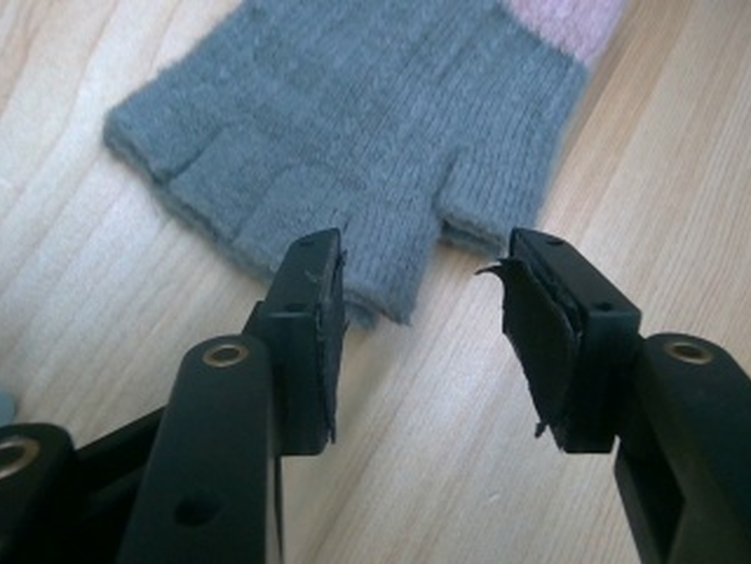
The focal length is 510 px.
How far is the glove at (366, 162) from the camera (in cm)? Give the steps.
True size ≈ 13.0 cm
Endpoints: (127, 162), (555, 162)
Apparent size = 555 - 127 = 428 px
Depth = focal length · true size / apparent size = 510 · 13.0 / 428 = 15.5 cm
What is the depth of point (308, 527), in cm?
13.6
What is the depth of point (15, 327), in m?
0.13
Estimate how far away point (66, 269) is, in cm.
13.6
